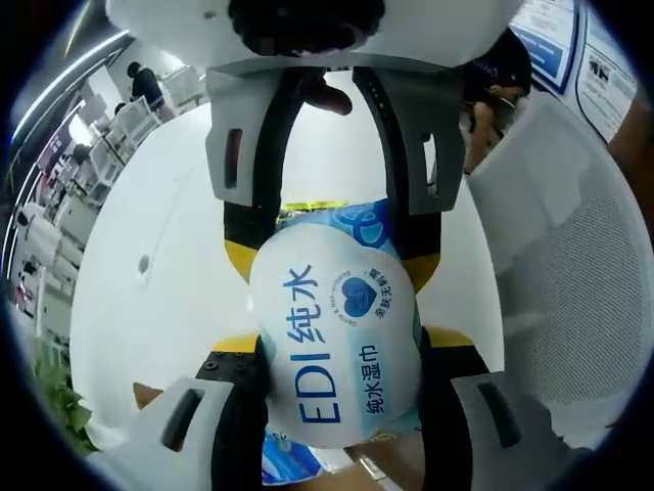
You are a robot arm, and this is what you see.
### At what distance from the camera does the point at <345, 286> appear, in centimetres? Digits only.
9.0

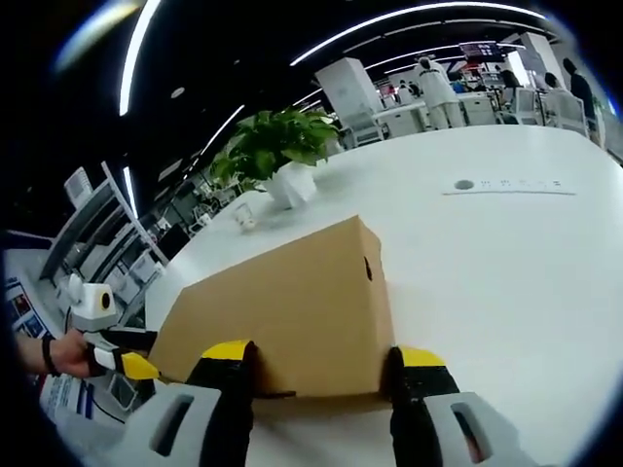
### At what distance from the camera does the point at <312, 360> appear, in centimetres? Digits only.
8.9

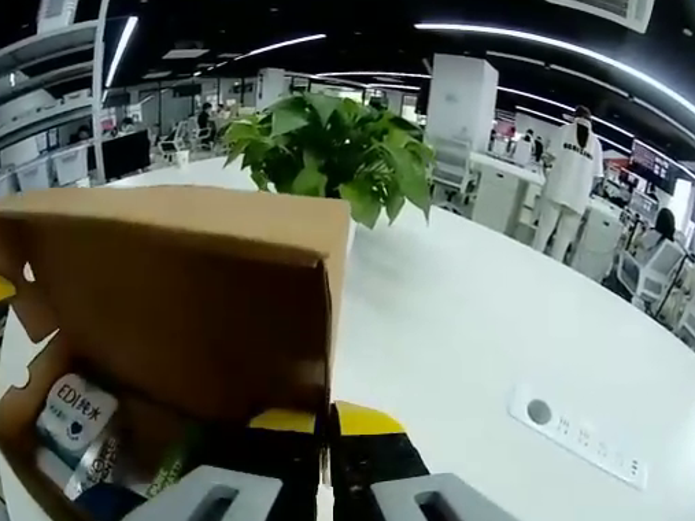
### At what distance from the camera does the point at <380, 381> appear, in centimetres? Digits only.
31.6

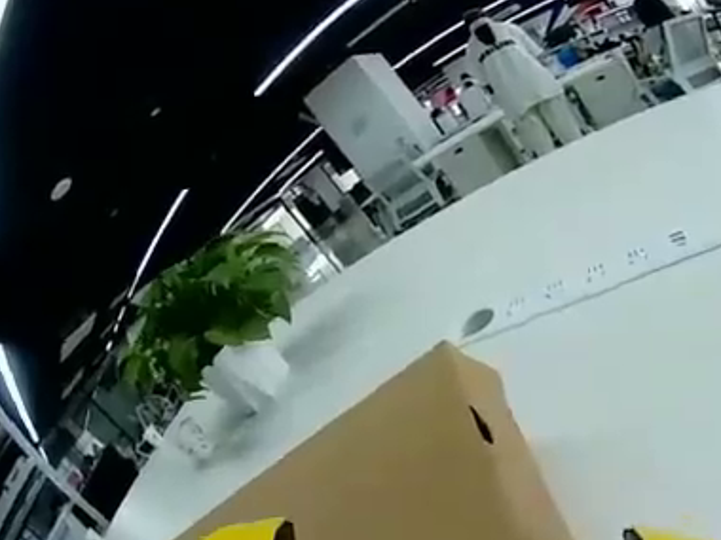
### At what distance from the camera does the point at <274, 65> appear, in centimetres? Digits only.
386.7

